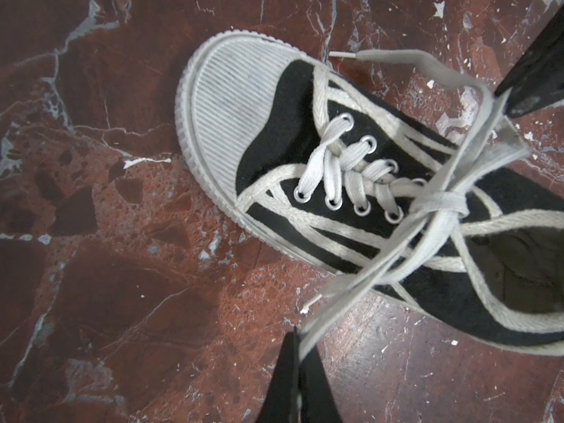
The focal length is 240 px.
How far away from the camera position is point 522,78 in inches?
3.46

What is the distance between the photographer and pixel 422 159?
0.357 feet

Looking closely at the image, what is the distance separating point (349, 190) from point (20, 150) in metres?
0.187

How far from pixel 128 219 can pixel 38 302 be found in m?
0.066

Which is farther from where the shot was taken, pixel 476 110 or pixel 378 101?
pixel 476 110

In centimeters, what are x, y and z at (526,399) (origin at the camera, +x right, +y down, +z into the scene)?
(18.8, 13.5, 16.8)

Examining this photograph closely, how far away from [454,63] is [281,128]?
145mm

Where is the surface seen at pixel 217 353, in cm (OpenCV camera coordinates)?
(-4.0, 8.4, 15.6)

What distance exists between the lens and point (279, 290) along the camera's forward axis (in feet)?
0.515

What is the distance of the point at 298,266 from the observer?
15.7 cm

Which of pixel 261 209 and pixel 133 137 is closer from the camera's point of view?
pixel 261 209

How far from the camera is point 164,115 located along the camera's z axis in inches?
5.99

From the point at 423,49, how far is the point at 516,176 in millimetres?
110

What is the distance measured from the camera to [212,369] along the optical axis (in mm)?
156

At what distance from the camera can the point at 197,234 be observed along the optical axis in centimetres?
15.4

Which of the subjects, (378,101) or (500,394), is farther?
(500,394)

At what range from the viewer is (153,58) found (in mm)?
151

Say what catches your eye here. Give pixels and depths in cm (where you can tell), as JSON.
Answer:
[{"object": "white laces", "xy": [332, 172]}, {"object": "wrapped knot", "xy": [443, 203], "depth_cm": 8.6}]
